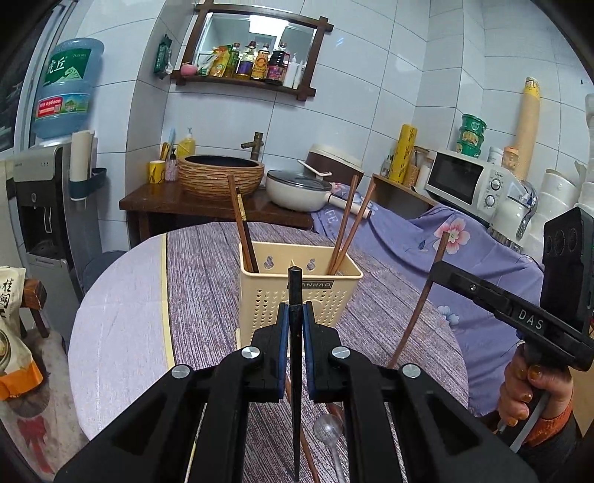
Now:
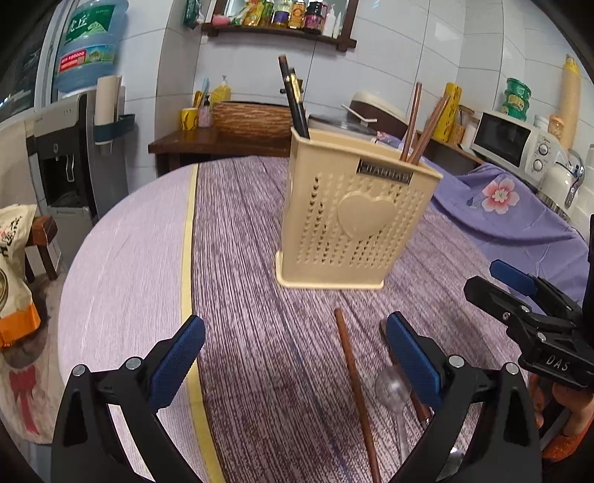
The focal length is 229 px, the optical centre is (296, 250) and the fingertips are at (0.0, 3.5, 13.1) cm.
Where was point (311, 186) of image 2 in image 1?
[254, 300]
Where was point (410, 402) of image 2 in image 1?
[343, 438]
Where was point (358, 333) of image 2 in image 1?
[301, 391]
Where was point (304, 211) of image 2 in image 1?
[251, 314]
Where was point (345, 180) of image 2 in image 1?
[279, 293]
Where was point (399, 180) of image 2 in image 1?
[322, 287]
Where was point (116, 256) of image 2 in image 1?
[109, 332]
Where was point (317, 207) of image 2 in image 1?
[261, 311]
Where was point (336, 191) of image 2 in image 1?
[273, 300]
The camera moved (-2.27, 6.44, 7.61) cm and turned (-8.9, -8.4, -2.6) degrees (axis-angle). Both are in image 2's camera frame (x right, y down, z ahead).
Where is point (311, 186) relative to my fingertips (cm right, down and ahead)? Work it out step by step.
Match in image 1: (254, 300)
Lens distortion: small
Without the rotation = (254, 300) rotated by (8.9, 8.4, 2.6) degrees = (287, 262)
Parallax in y = 262 - 186 = 76 px
Pixels from centre = 262 - 250 = 12 px
Depth = (focal length * move down - pixels from centre * move ahead) / parallax = (229 * 6.44 - 12 * 7.61) / 76 = (1474.76 - 91.32) / 76 = 1383.44 / 76 = 18.2 cm
Right of the camera = (x - centre x) * depth / focal length = (311 - 296) * 18.2 / 229 = 1.2 cm
Down from the camera = (y - centre y) * depth / focal length = (186 - 250) * 18.2 / 229 = -5.1 cm
Offset = (right, down, depth) - fingertips = (1.2, -5.1, 18.2) - (0.0, 3.5, 13.1) = (1.2, -8.6, 5.1) cm
Is that point where the fingertips would close? no
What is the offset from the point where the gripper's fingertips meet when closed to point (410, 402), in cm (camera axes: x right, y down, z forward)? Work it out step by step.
Match in image 1: (343, 438)
Lens distortion: too large to triangulate
Estimated depth ≈ 15.5 cm
Right of the camera ≈ 10.4 cm
Down from the camera ≈ 13.9 cm
Offset = (right, down, depth) - fingertips = (10.4, 13.9, 15.5) - (0.0, 3.5, 13.1) = (10.4, 10.4, 2.4) cm
Is that point where the fingertips would close? no
